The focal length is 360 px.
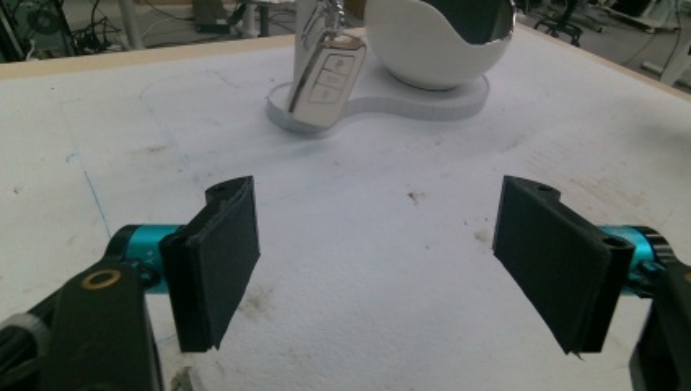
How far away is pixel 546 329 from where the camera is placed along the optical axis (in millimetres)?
184

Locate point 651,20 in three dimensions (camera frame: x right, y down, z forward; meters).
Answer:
(2.766, -1.589, 3.188)

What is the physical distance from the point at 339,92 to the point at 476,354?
18.8 cm

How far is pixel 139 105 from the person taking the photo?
0.27 meters

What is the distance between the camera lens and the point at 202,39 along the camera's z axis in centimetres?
191.5

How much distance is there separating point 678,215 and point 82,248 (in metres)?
0.41

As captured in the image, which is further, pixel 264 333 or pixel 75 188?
pixel 75 188

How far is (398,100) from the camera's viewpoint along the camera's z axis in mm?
313

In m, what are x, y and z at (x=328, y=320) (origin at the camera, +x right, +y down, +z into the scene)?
(-0.008, 0.060, 0.171)

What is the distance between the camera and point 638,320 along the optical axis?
19.8 cm

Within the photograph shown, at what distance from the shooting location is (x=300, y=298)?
17.6 centimetres

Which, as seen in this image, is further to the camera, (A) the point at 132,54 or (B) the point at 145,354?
(A) the point at 132,54

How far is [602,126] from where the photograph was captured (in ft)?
1.22

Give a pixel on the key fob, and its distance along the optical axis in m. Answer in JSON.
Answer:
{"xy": [326, 79], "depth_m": 0.248}

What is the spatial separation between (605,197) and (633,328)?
0.12m

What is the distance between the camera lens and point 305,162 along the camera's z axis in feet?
0.83

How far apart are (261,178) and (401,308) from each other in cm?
12.1

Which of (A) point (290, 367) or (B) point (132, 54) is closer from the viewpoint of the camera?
(A) point (290, 367)
